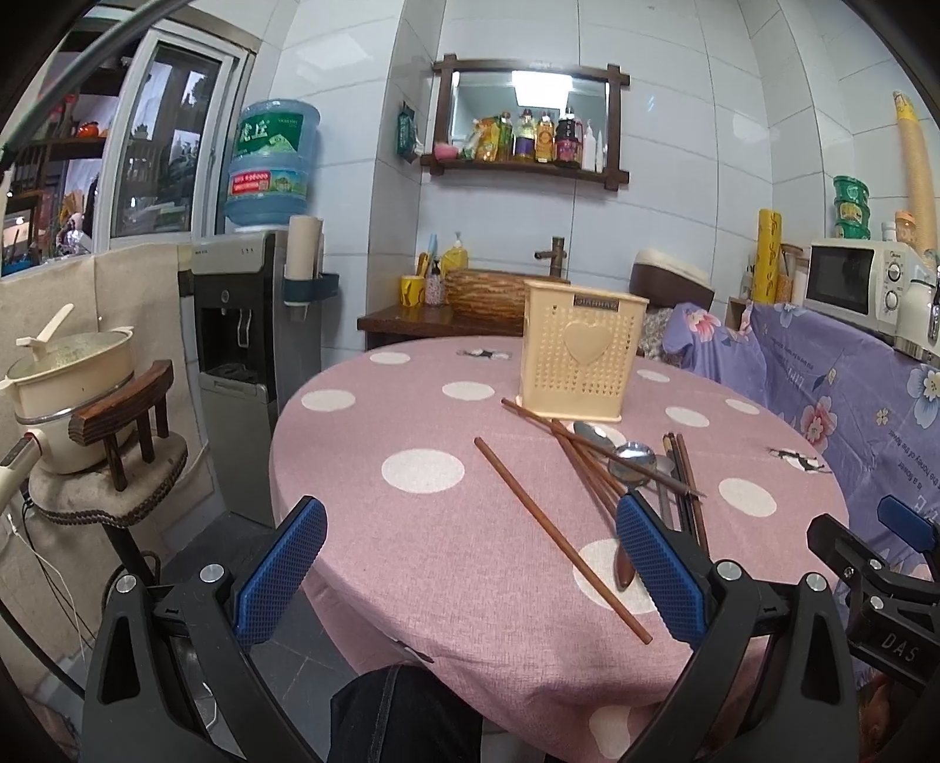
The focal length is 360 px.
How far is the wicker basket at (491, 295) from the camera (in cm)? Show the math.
True size ≈ 13.0 cm
Opposite edges: (503, 320), (508, 272)
Size in the image = √((508 - 503)² + (320 - 272)²) = 48 px
Distance from the camera = focal length × true size / size in the image = 360 × 13.0 / 48 = 97.5 cm
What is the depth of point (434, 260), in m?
1.223
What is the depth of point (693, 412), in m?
0.478
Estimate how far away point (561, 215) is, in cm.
119.5
